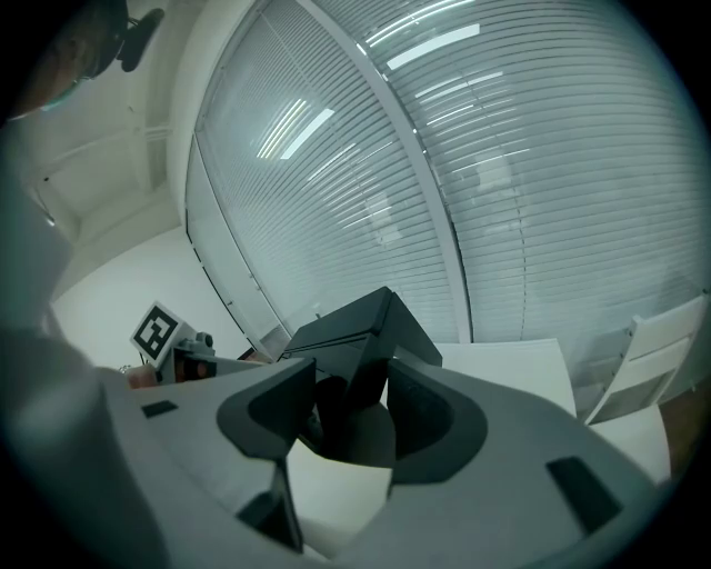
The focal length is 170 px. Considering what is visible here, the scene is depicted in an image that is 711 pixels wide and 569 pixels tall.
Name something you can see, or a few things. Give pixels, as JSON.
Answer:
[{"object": "white chair", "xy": [656, 343]}, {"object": "black box", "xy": [356, 333]}]

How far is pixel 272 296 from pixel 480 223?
1.07 metres

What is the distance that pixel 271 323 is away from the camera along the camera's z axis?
4.113ft

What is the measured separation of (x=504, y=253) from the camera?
1.002ft

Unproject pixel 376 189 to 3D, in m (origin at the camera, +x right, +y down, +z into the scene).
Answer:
(0.050, -0.234, 0.393)

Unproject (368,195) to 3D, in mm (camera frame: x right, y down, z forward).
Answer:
(32, -227, 411)

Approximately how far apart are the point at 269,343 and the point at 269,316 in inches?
26.72

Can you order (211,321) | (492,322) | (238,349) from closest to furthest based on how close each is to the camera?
(492,322), (211,321), (238,349)

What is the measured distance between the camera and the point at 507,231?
0.28 m

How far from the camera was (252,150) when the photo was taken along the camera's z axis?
514 mm

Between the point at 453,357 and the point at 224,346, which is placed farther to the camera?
the point at 224,346

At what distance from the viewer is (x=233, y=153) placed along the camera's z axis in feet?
1.88

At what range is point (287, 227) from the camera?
0.62 meters

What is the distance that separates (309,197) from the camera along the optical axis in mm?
505

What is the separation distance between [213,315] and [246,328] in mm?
786

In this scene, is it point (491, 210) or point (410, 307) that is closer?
point (491, 210)

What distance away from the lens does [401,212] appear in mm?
393

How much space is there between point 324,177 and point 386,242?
0.27m
